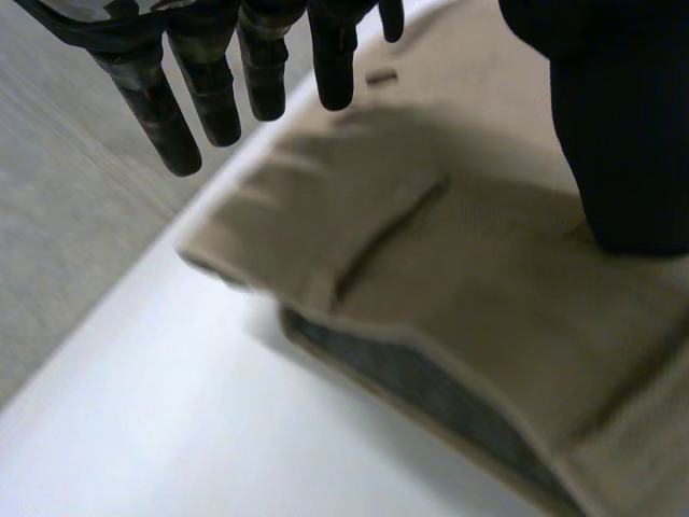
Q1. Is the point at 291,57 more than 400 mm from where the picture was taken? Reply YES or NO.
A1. YES.

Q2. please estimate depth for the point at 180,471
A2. From the viewpoint of this photo, the point at 180,471 is 204 mm away.

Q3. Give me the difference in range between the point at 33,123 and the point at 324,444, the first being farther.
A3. From the camera, the point at 33,123 is more distant than the point at 324,444 by 312 mm.

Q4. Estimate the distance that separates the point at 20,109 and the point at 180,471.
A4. Taking depth into account, the point at 20,109 and the point at 180,471 are 472 mm apart.

